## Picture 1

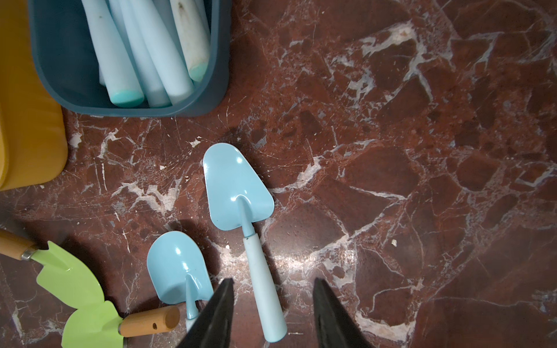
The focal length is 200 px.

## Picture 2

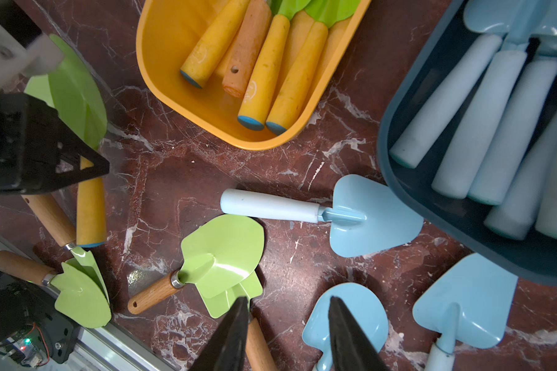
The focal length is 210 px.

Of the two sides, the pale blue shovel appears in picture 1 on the left.
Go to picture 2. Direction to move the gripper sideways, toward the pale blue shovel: right.
